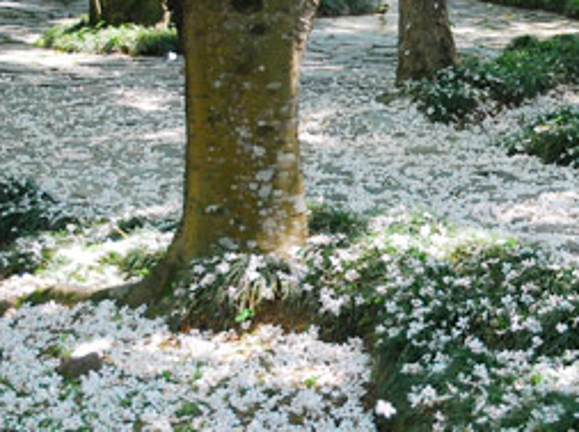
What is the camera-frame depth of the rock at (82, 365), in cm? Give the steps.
Opposite edges: (56, 370), (103, 363)
True size across the line of sight ≈ 15.5 cm
Size in pixels = √((103 − 56)² + (370 − 363)²) = 48 px
Focal length ≈ 1190 px
Depth = focal length × true size / size in pixels = 1190 × 15.5 / 48 = 384.3 cm
